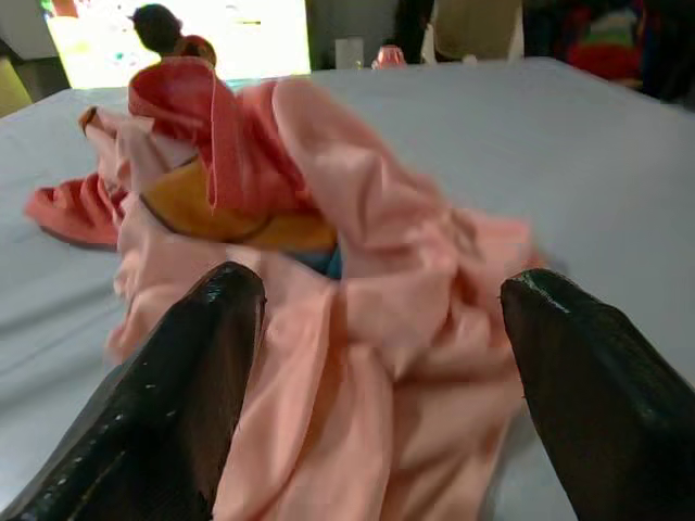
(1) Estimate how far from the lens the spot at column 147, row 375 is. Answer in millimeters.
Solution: 61 millimetres
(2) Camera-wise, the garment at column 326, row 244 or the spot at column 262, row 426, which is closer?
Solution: the spot at column 262, row 426
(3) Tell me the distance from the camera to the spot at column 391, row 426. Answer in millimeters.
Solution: 129 millimetres
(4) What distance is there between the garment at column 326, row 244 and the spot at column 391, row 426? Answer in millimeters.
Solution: 83 millimetres
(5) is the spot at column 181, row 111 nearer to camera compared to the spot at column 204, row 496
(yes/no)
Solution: no
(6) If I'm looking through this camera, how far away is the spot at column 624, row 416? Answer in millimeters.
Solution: 62 millimetres
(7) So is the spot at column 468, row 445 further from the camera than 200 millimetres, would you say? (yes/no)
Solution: no
